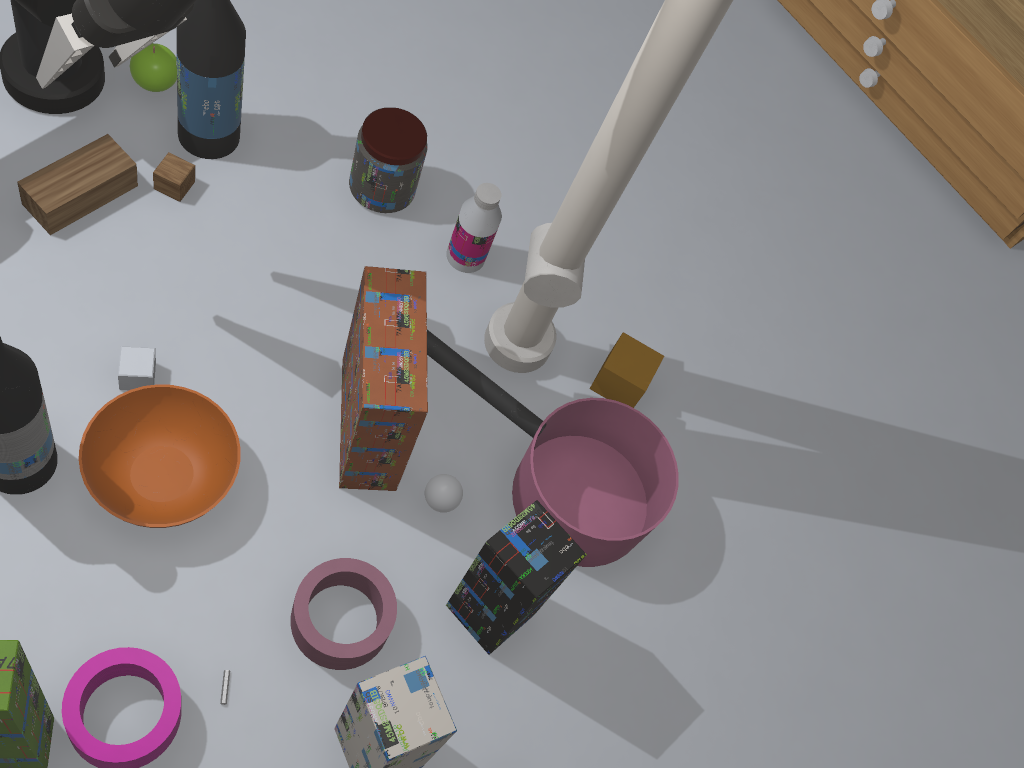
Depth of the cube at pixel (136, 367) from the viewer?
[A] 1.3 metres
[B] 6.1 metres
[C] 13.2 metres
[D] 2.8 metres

[A]

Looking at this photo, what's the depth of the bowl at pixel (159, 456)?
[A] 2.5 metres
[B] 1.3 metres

[B]

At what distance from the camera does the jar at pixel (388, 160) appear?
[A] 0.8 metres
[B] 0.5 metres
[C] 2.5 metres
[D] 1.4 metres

[D]

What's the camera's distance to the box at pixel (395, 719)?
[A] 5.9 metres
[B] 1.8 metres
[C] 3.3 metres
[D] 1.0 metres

[D]

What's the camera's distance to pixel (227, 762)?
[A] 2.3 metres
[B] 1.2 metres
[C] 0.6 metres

[B]

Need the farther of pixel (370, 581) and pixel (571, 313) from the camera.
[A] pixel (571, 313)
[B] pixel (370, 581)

[A]

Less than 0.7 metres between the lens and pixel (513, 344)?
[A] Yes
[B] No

[B]

